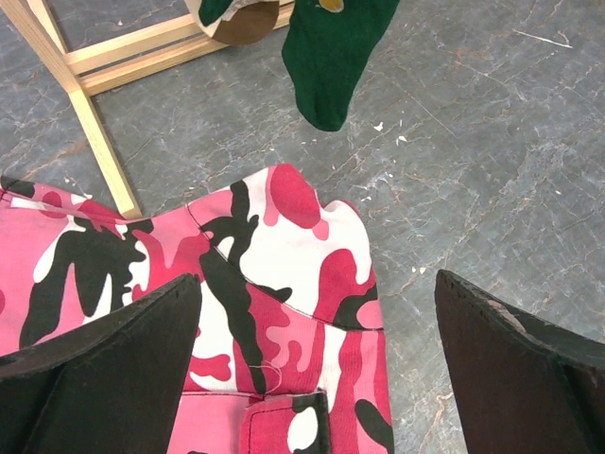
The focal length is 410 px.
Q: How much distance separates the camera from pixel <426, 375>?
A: 32.0 cm.
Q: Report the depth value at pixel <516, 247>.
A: 36.0 cm.
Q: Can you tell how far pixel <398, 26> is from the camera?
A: 43.4 cm.
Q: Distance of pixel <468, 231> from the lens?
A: 36.2 cm.
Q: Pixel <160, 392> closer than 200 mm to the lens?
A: Yes.
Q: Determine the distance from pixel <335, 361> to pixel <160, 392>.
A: 20.0 cm.
